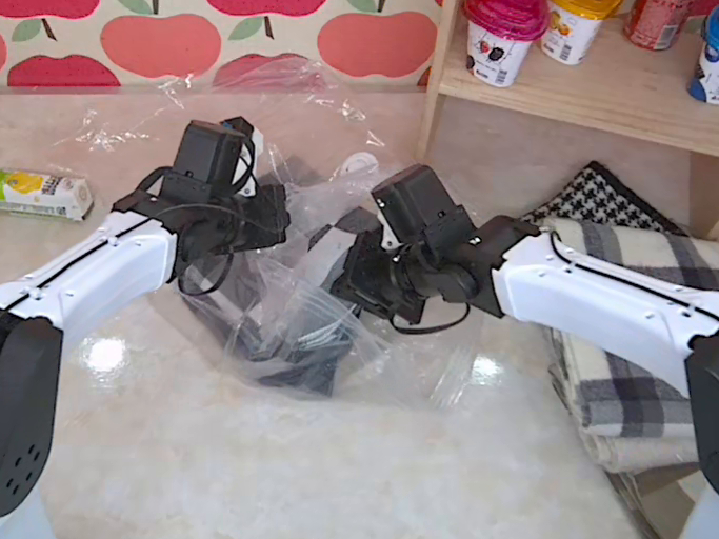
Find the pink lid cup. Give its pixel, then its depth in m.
(502, 15), 0.868 m
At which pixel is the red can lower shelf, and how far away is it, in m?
(656, 15), 0.930 m
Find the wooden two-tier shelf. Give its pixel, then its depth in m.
(702, 38), 0.865 m
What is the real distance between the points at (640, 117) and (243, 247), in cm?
49.4
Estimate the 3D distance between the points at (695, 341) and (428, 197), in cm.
27.1
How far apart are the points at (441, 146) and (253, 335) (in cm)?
47.4
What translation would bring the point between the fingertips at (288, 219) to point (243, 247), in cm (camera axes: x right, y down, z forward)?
-4.9, 2.5, -8.7
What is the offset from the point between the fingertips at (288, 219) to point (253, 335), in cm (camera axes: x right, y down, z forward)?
-3.9, 12.1, -8.3
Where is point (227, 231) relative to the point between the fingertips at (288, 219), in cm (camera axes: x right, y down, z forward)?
-6.2, 0.1, -14.1
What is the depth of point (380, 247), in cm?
82.5
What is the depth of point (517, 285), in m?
0.620
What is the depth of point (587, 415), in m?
0.801
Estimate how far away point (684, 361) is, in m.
0.483
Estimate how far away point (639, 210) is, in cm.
103.7
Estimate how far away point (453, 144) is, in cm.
118.0
